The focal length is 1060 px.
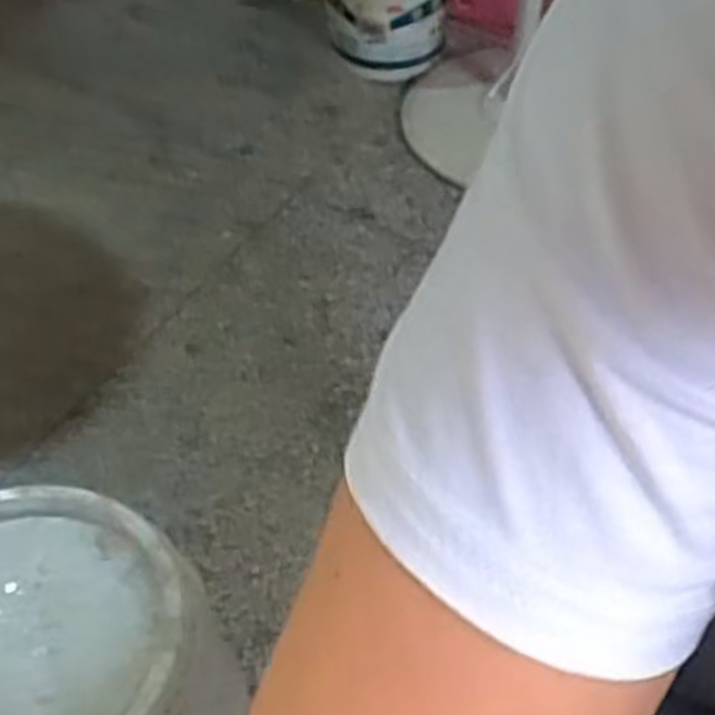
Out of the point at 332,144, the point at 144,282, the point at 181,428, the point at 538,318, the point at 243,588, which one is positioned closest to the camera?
the point at 538,318

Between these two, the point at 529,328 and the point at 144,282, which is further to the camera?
the point at 144,282

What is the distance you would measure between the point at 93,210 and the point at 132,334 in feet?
0.81

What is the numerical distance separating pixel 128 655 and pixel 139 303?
0.88 metres

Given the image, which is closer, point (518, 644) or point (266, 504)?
point (518, 644)

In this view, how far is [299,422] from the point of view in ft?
4.64

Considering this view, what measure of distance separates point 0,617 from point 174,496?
57.1cm

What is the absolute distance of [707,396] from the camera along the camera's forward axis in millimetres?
184

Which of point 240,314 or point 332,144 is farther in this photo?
point 332,144

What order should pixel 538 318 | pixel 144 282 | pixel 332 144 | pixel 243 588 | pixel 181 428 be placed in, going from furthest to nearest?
pixel 332 144 → pixel 144 282 → pixel 181 428 → pixel 243 588 → pixel 538 318

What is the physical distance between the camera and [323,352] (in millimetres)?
1482

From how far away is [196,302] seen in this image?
61.45 inches

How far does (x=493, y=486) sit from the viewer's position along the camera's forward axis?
199mm

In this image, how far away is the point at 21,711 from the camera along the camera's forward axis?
726 mm

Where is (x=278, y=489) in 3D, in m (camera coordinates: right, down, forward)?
(-0.099, 0.168, 1.361)

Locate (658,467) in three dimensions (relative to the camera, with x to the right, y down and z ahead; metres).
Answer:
(0.055, 0.020, 0.191)

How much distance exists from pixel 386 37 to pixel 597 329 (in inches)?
67.00

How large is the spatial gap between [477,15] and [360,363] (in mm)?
800

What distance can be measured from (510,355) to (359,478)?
49 millimetres

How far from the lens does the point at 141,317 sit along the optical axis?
1.54 m

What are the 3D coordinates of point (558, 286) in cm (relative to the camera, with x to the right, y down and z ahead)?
(3.5, -1.2, 18.2)

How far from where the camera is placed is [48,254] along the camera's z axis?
5.322 feet

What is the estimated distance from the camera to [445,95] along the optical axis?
5.769 ft
